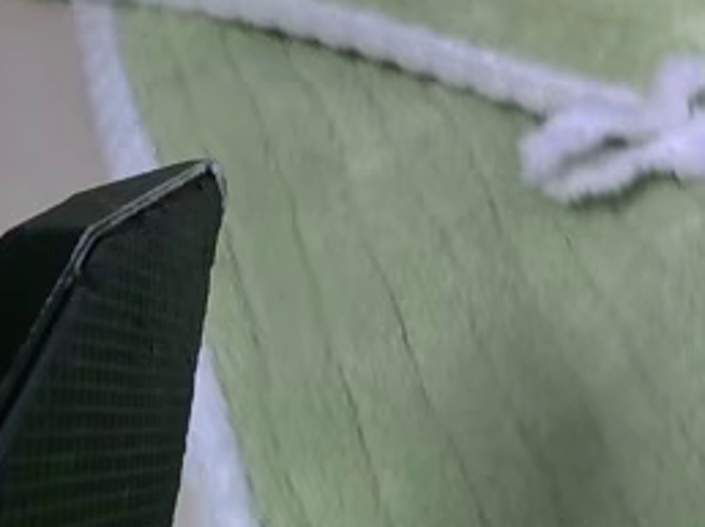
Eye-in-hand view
[INFO] distance from camera to the spot at x=523, y=312: 7.3 in
[INFO] camera depth of the spot at x=4, y=309: 2.8 in
[INFO] the spot at x=310, y=66 depth: 9.2 in
[INFO] true distance the spot at x=523, y=312 to the spot at x=255, y=492: 2.0 in
[INFO] the spot at x=676, y=279 distance from viewpoint: 7.4 in
